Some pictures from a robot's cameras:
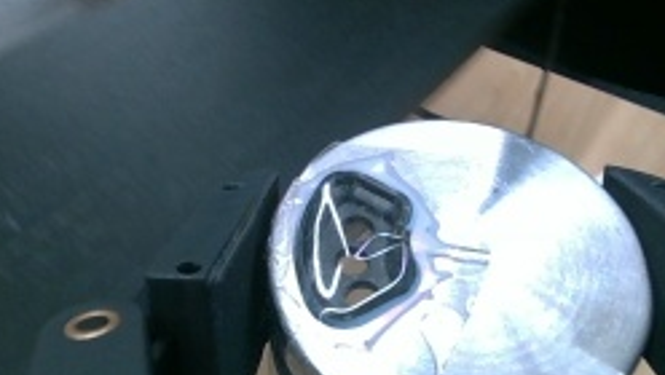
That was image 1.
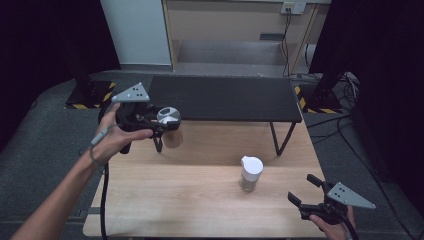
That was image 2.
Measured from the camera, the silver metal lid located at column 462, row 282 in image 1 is 7.9 centimeters away.
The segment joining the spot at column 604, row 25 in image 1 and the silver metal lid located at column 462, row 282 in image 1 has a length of 134.2 centimeters.
